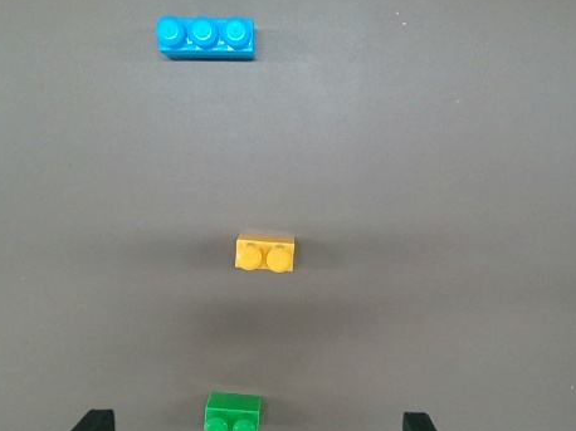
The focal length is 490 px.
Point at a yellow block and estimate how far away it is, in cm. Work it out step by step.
Location: (265, 254)
Opposite edges: (236, 251), (295, 254)
Apparent size = sqrt((295 - 236)^2 + (254 - 251)^2) = 59 px
Physical size ≈ 6.3 cm
Distance from the camera = focal length * physical size / apparent size = 490 * 6.3 / 59 = 52.3 cm
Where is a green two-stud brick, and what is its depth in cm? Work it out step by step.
Location: (232, 415)
Opposite edges: (204, 414), (260, 419)
Apparent size = sqrt((260 - 204)^2 + (419 - 414)^2) = 56 px
Physical size ≈ 6.5 cm
Distance from the camera = focal length * physical size / apparent size = 490 * 6.5 / 56 = 56.9 cm
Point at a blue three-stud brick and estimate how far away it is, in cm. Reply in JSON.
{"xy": [206, 35], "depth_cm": 47.5}
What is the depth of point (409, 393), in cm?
60.4
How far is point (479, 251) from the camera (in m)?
0.569
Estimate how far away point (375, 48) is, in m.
0.521
